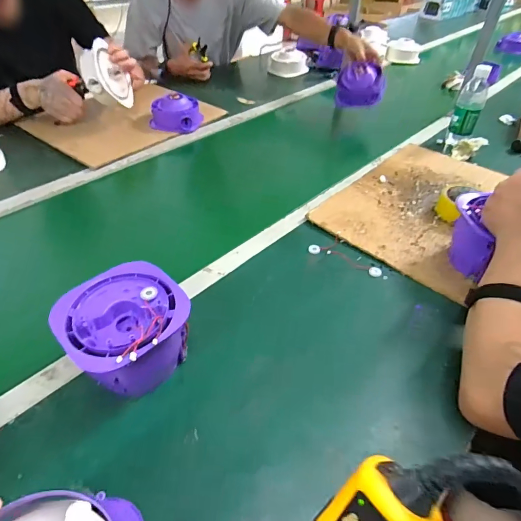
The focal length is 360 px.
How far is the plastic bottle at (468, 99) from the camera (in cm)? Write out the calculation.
Edges: (486, 64), (452, 144)
Real size ≈ 23.1 cm
Size in the image = √((486 − 452)² + (144 − 64)²) = 87 px
Distance = focal length × real size / size in the image = 360 × 23.1 / 87 = 95.6 cm
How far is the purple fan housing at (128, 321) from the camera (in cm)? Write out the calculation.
Edges: (75, 287), (167, 378)
Real size ≈ 16.4 cm
Size in the image = √((167 − 75)² + (378 − 287)²) = 129 px
Distance = focal length × real size / size in the image = 360 × 16.4 / 129 = 45.8 cm
